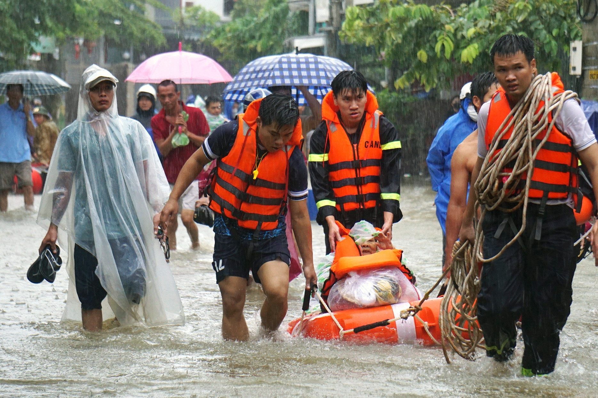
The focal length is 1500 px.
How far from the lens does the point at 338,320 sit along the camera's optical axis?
9367mm

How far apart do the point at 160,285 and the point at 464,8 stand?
664 inches

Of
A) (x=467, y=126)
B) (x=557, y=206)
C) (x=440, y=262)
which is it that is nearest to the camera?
(x=557, y=206)

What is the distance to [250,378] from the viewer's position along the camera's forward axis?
8.15 m

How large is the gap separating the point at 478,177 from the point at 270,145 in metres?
1.62

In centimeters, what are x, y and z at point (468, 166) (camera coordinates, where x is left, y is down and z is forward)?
(-107, -21, 948)

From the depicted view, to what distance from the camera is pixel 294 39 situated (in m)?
48.1

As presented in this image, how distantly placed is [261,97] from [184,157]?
4846mm

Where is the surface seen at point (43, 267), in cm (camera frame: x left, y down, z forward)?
(163, 44, 954)

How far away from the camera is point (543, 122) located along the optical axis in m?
7.17

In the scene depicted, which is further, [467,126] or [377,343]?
[467,126]

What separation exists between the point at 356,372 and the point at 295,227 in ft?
4.13

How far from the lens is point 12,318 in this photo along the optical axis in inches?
446

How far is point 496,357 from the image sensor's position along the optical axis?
8.09m

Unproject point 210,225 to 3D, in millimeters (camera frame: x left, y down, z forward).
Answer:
(759, 225, 12773)

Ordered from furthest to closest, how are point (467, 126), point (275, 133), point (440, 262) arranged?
point (440, 262) > point (467, 126) > point (275, 133)

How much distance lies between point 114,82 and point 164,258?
1.30m

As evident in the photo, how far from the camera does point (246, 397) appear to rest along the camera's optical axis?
24.6ft

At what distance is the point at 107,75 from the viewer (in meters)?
9.70

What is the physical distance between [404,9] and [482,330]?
18.2 m

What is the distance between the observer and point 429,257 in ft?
55.5

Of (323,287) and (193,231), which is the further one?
(193,231)

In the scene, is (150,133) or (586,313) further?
(150,133)
